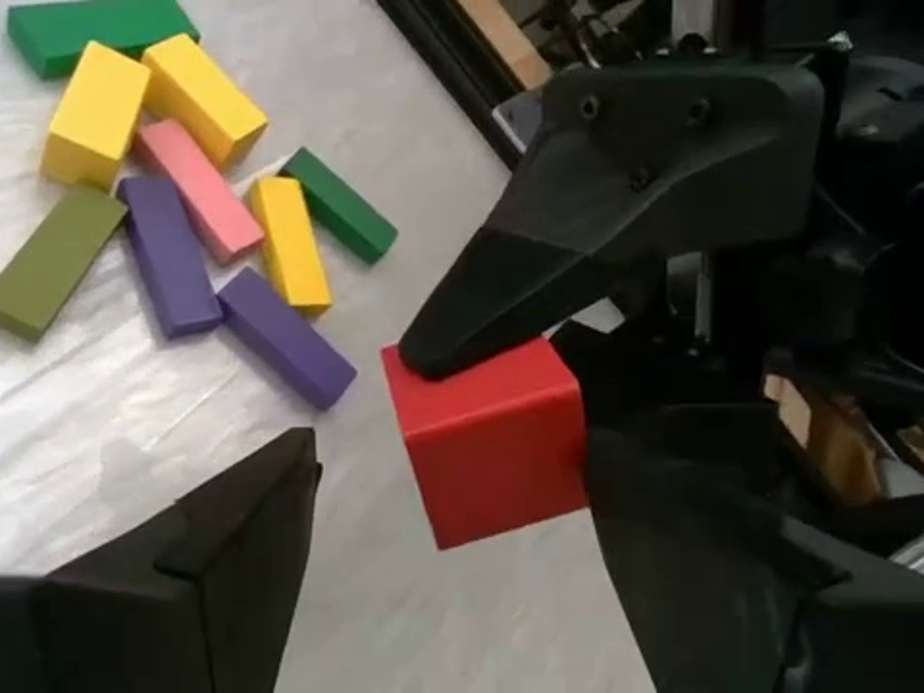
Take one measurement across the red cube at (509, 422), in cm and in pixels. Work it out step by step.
Actual size ≈ 3.1 cm
Opposite edges: (407, 450), (582, 403)
Apparent size = √((582 - 407)² + (450 - 403)²) = 181 px
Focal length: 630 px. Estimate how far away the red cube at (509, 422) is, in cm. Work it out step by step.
Distance from the camera = focal length · actual size / apparent size = 630 · 3.1 / 181 = 10.8 cm
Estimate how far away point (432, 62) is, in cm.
48.2
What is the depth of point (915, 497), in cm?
47.7
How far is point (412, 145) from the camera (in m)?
0.432
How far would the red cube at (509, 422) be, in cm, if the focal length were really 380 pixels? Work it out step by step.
Distance from the camera = focal length · actual size / apparent size = 380 · 3.1 / 181 = 6.5 cm
